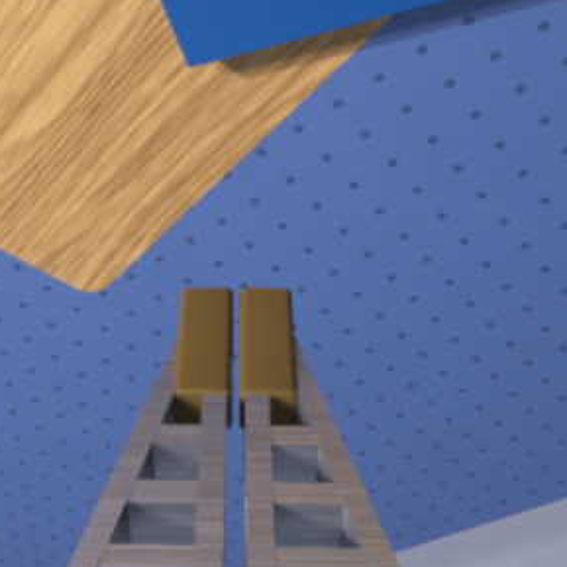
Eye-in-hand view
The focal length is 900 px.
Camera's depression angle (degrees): 43
